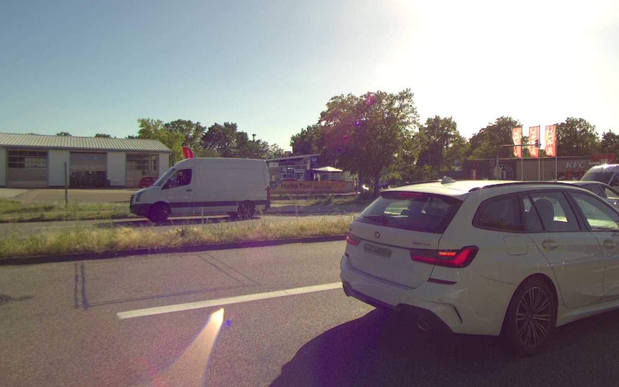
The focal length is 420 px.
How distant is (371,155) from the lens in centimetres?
3024

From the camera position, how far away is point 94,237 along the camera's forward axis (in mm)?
7916

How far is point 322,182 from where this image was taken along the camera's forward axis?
36.4 metres

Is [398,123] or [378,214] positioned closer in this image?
[378,214]

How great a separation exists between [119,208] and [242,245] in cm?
1328

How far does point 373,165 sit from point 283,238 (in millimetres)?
22717

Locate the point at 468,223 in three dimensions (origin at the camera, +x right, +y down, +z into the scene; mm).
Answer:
(1310, 234, 3465)

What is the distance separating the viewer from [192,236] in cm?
873

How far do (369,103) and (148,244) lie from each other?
27.4 m

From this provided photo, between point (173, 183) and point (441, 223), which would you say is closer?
point (441, 223)

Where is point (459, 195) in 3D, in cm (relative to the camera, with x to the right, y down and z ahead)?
(128, 1, 360)

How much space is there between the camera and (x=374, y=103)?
31924 mm

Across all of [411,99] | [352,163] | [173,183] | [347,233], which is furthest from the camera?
[411,99]

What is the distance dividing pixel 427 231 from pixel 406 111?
31.2 m

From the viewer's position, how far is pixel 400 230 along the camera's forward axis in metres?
3.56

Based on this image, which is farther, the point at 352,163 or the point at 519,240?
the point at 352,163

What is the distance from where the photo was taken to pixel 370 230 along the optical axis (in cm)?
388

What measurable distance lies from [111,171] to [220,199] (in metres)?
39.9

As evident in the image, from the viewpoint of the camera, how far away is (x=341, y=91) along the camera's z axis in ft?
101

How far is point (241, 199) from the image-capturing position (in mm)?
18731

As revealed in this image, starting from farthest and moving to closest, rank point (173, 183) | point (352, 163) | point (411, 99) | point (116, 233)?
1. point (411, 99)
2. point (352, 163)
3. point (173, 183)
4. point (116, 233)

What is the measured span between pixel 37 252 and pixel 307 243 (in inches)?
192

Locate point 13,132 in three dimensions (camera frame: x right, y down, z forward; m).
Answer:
(-37.28, -7.41, 53.76)
